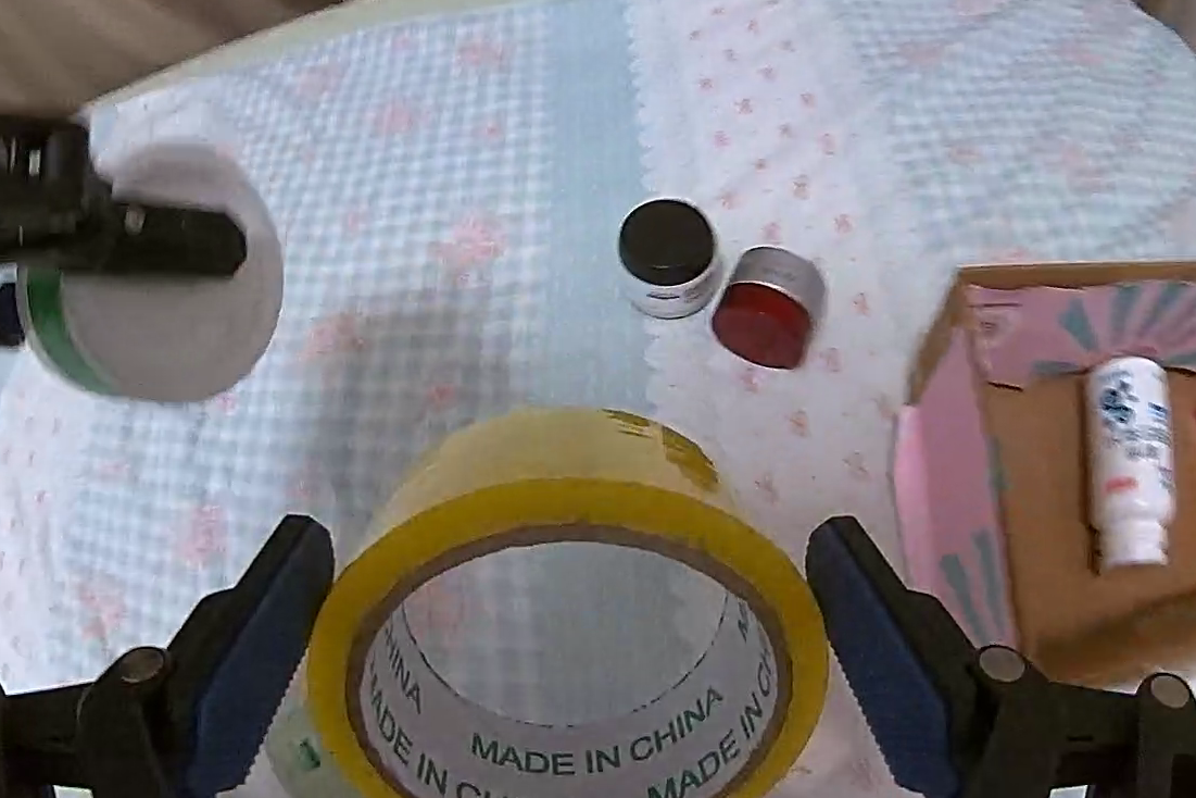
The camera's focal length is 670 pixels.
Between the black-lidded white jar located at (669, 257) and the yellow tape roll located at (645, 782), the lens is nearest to the yellow tape roll.
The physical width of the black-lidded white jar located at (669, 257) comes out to 50 mm.
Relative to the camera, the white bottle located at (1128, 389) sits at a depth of 231 mm.
